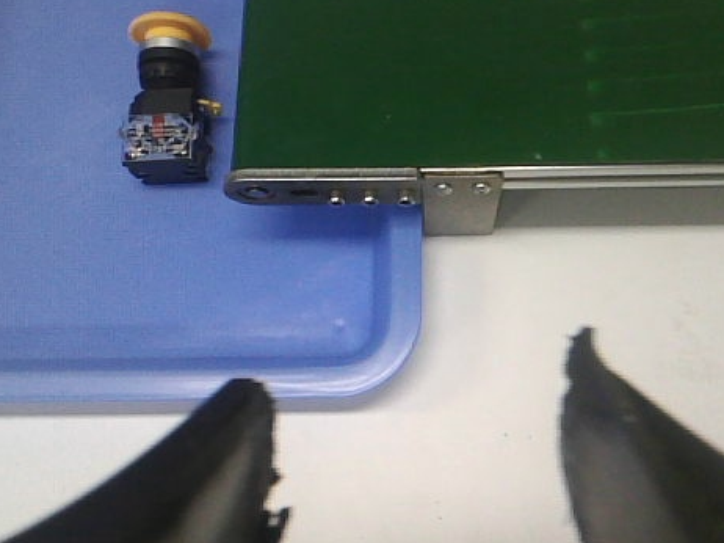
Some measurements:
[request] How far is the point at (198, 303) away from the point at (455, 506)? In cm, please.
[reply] 15
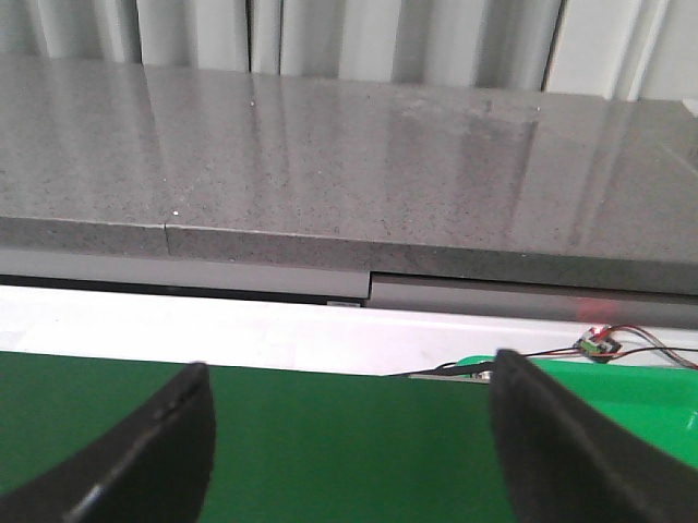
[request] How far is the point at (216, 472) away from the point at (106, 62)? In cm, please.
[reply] 95
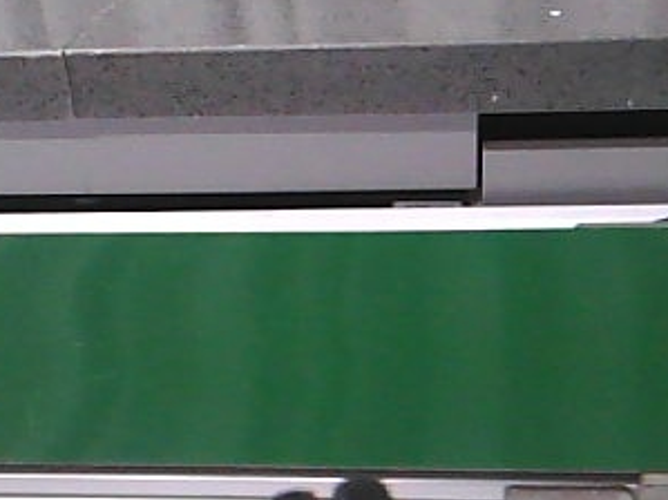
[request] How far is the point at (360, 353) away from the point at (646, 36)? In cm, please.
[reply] 28
